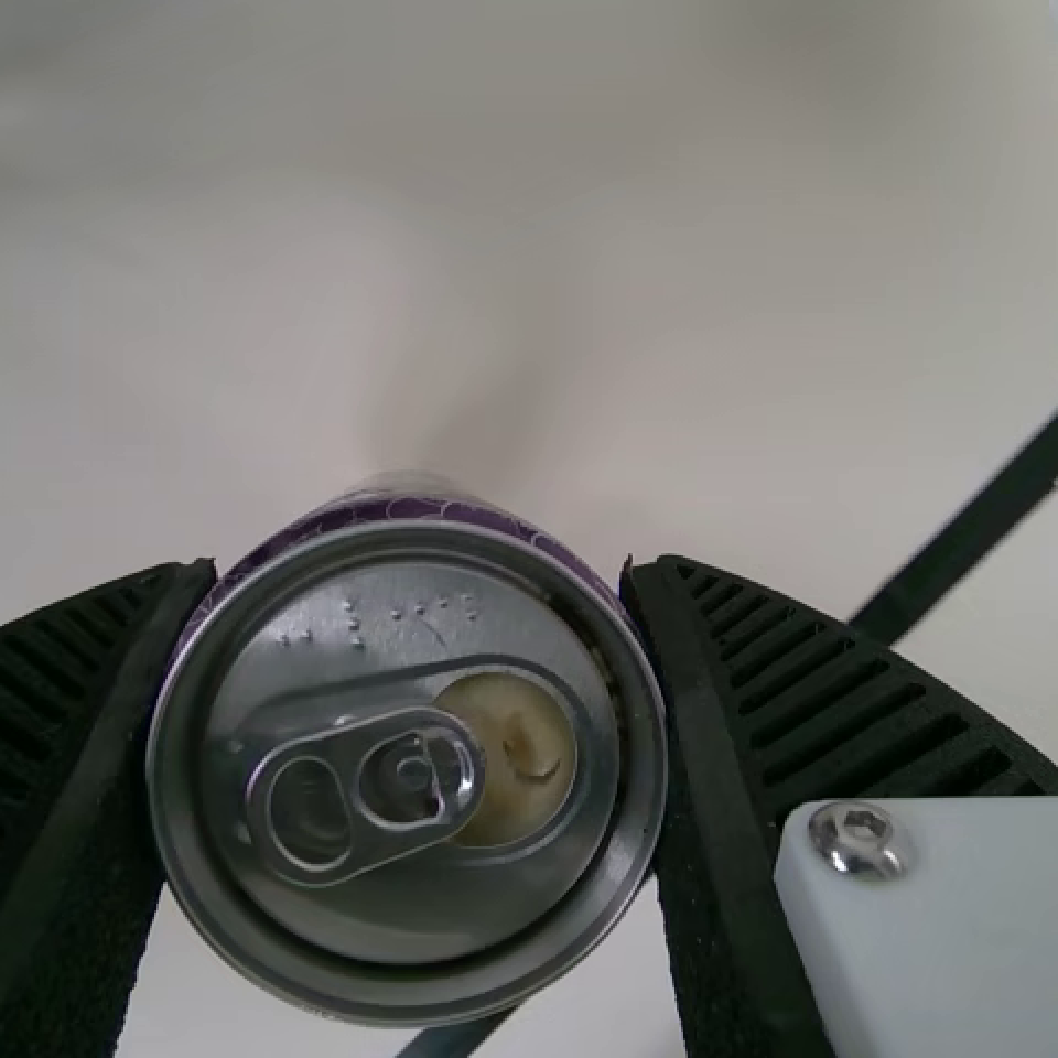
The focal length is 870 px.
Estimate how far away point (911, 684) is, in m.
0.09
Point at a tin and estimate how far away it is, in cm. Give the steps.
Position in the image: (408, 739)
Endpoints: (292, 999), (528, 526)
Span in pixels = sqrt((528 - 292)**2 + (999 - 526)**2) = 529 px
Physical span ~ 5.6 cm
Depth = focal length * physical span / span in pixels = 870 * 5.6 / 529 = 9.2 cm
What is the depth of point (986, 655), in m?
0.31
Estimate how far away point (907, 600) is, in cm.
30.4
